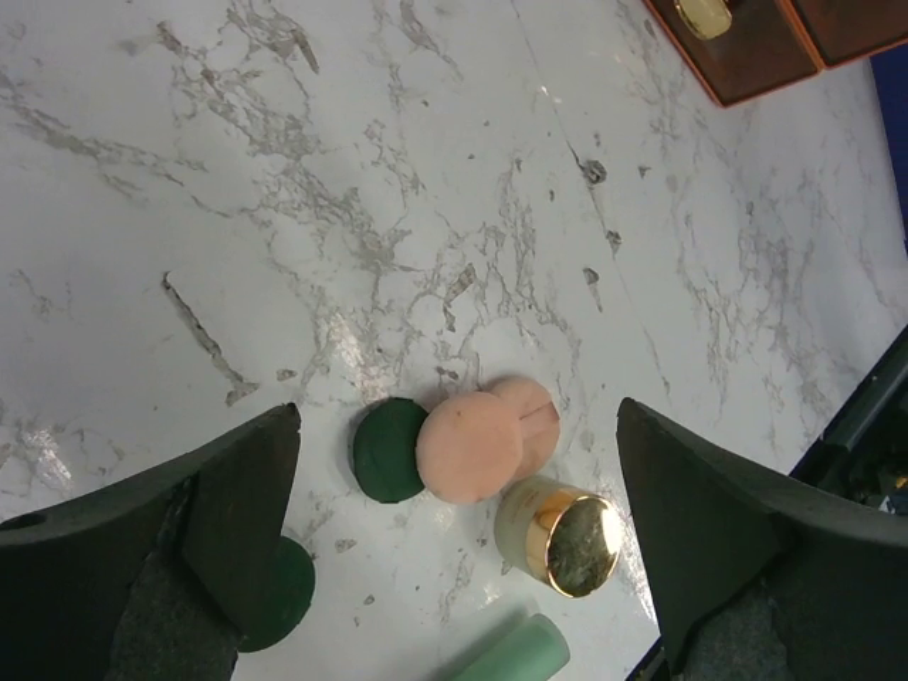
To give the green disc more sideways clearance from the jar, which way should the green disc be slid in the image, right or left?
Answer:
Left.
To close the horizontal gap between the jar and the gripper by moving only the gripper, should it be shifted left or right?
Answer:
Right.
